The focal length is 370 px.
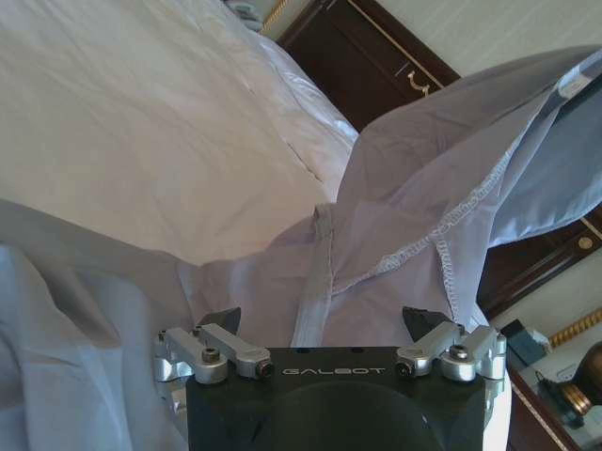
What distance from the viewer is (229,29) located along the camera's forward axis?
1134mm

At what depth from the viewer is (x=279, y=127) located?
0.900 metres

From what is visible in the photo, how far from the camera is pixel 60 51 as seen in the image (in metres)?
0.395

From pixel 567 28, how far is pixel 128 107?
192.1 centimetres

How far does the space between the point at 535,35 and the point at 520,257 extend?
0.999m

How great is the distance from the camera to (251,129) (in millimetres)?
709

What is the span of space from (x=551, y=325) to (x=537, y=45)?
122.3 centimetres

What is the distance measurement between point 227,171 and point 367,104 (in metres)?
1.616

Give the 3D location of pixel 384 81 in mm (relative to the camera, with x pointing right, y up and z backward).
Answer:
(420, 771, -1911)

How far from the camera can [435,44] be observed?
1.846 metres

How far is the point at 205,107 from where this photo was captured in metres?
0.612

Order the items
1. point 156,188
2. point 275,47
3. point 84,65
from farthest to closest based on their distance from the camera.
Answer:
point 275,47 > point 84,65 > point 156,188

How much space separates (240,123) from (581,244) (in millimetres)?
1471

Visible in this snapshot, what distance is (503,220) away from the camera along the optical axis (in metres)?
0.364

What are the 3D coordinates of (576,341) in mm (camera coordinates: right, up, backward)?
(1110, -454, -1496)

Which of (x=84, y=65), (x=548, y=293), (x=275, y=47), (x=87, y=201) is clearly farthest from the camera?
(x=275, y=47)

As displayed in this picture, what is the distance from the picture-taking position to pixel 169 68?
1.974 feet

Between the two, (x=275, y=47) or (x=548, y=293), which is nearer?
(x=548, y=293)

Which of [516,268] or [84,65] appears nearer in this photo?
[84,65]

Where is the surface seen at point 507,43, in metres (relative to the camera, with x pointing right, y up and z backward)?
(0.940, 0.859, -1.693)

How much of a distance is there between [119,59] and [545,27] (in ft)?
6.107

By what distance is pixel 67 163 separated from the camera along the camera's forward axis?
0.290 meters

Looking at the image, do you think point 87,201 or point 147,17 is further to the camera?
point 147,17
